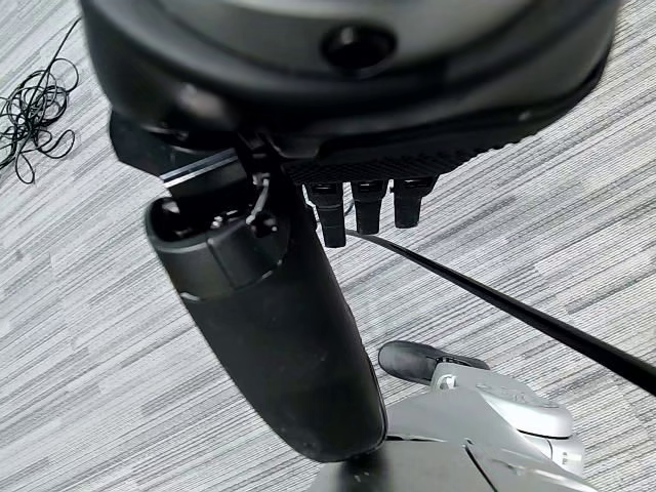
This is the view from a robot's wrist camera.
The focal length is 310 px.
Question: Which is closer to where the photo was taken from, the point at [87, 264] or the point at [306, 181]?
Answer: the point at [306, 181]

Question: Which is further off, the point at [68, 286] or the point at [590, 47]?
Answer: the point at [68, 286]

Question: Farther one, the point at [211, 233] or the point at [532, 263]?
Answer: the point at [532, 263]

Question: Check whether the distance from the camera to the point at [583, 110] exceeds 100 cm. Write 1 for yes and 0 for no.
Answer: 0

